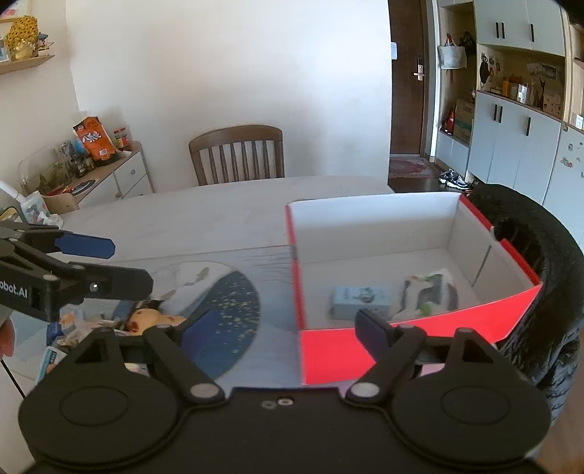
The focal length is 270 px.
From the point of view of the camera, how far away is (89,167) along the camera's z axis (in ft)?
3.348

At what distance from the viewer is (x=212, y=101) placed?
1114 millimetres

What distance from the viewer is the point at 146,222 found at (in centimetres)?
59.1

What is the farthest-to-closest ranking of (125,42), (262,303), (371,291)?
1. (125,42)
2. (262,303)
3. (371,291)

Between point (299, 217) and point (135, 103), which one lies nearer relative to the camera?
point (299, 217)

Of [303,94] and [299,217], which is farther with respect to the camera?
[303,94]

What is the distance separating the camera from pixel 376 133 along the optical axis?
123.7 cm

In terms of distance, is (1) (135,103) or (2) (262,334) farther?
(1) (135,103)

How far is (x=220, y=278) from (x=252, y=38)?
3.669ft

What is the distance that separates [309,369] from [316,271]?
0.614 ft

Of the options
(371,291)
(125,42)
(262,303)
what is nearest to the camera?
(371,291)

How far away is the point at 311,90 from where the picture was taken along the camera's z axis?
1.106 metres

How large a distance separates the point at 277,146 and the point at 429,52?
2.465 metres

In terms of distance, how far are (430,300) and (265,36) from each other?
1.230 m

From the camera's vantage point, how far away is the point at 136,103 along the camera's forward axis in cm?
106.3

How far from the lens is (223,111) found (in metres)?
1.149

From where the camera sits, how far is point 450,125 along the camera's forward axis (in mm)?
2230

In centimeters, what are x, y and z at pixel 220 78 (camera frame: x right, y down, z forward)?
(-30.7, -79.1, 104.4)

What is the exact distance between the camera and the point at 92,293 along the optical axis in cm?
11.7

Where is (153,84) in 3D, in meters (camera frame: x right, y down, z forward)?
(-0.648, -0.802, 1.019)

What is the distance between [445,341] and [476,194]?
0.739m

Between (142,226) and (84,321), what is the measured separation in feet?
0.929

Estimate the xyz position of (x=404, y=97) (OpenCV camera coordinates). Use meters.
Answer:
(1.312, -1.705, 2.494)
